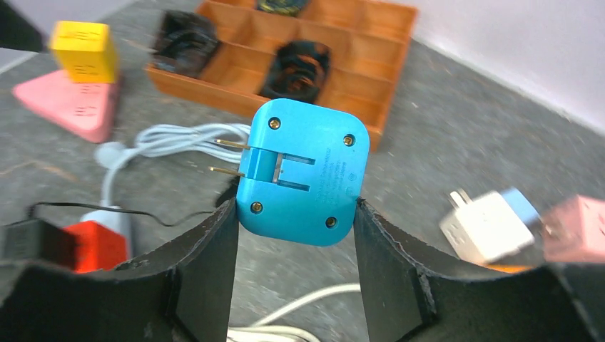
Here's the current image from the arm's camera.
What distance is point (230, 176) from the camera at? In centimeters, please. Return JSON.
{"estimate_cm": 40.5}

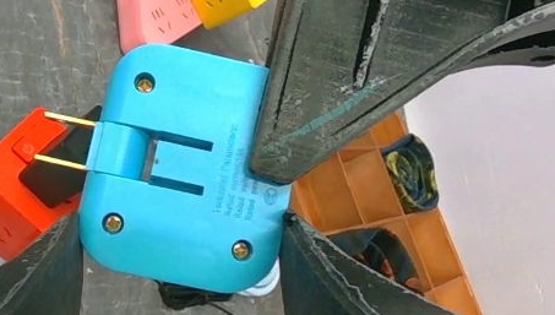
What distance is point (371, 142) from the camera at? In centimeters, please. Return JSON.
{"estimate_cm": 63.7}

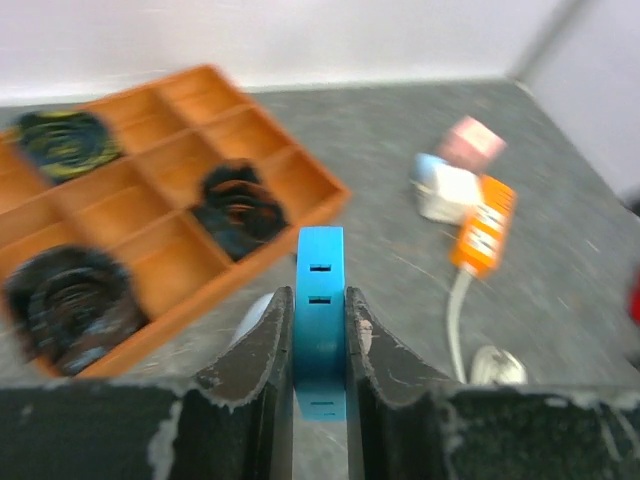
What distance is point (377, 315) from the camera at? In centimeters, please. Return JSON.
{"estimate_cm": 48.6}

